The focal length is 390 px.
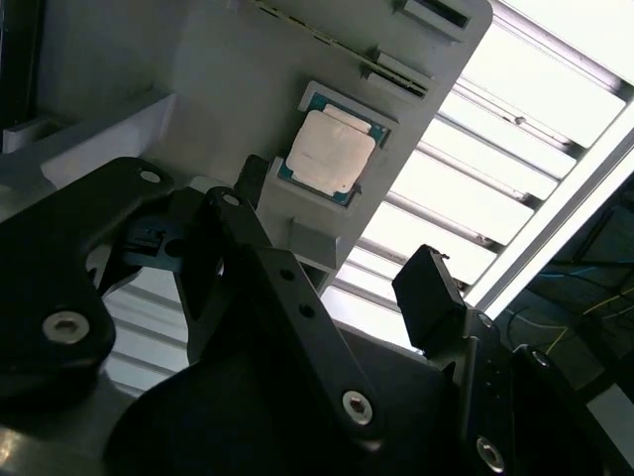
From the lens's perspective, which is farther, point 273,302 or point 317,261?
point 317,261

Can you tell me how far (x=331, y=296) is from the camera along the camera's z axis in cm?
30.5

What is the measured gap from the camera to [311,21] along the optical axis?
0.206 m

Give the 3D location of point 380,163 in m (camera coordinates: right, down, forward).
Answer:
(0.041, -0.045, 0.244)

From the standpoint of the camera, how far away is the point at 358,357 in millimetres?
84

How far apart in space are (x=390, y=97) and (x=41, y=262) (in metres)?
0.201

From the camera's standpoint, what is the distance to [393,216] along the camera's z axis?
0.270 metres

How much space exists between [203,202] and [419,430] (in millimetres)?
79

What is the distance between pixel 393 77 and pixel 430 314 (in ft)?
0.419

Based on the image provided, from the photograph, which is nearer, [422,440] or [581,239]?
[422,440]

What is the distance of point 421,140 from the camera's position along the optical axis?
244mm

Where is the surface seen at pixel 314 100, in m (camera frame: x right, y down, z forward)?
(-0.001, -0.075, 0.216)

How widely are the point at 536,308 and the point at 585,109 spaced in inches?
50.78

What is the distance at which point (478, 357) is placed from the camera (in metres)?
0.093

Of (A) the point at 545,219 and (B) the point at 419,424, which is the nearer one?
(B) the point at 419,424

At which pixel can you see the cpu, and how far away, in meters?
(329, 151), 0.227 meters

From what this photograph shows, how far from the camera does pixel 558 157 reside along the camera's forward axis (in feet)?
0.814

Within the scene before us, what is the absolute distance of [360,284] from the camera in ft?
0.985
